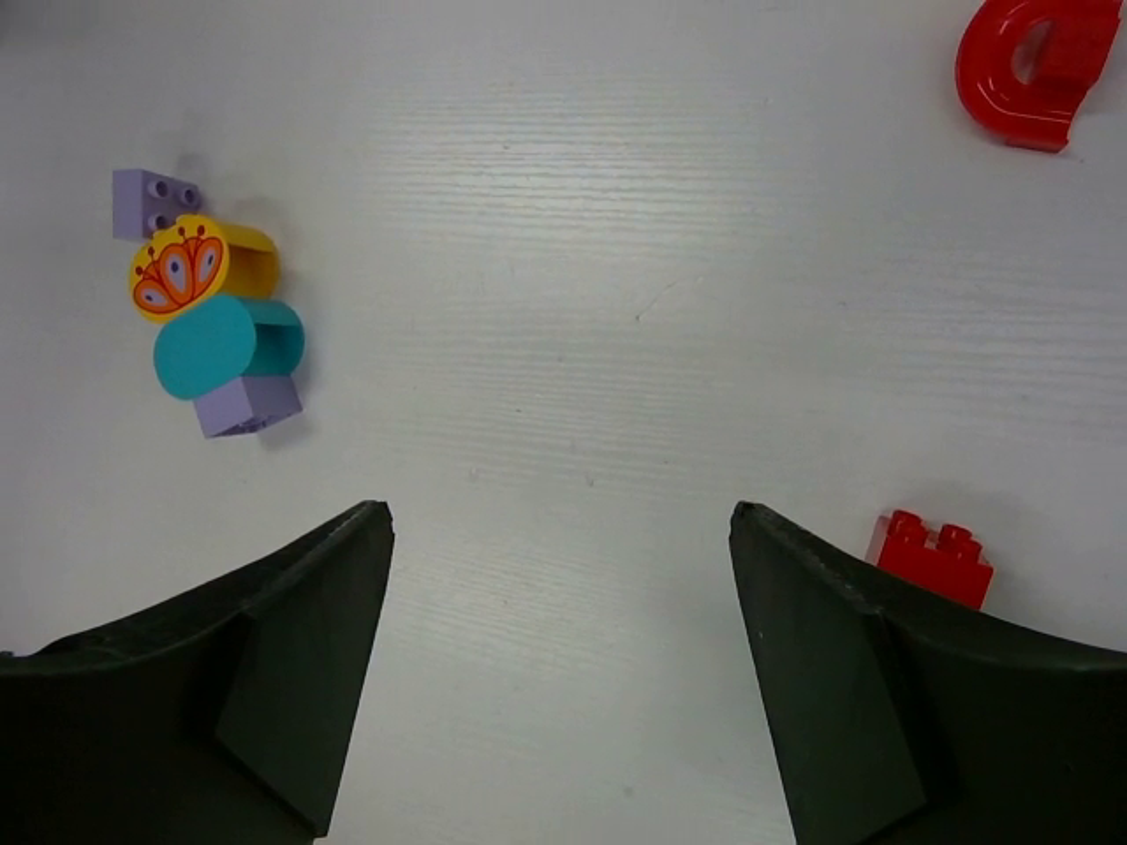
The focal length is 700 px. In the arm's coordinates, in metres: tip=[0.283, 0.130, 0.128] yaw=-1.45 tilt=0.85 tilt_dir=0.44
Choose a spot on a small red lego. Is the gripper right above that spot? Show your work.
Small red lego: pixel (944, 564)
Spot straight below the gripper: (675, 453)
Gap right in the image ≈ 0.090 m
Gap up in the image ≈ -0.028 m
Image right, in the arm's axes = (cos(yaw), sin(yaw)) = (cos(-1.45), sin(-1.45)) = (0.121, -0.993)
Image up, in the arm's axes = (-sin(yaw), cos(yaw)) = (0.993, 0.121)
Move = gap right × image right + gap up × image up = 0.090 × (0.121, -0.993) + (-0.028) × (0.993, 0.121) = (-0.017, -0.093) m
New position = tip + move = (0.283, 0.130) + (-0.017, -0.093) = (0.266, 0.037) m
Distance to move = √((-0.017)² + (-0.093)²) = 0.095 m
Lined up (within 0.02 m)? 0.095 ≥ 0.02, so no
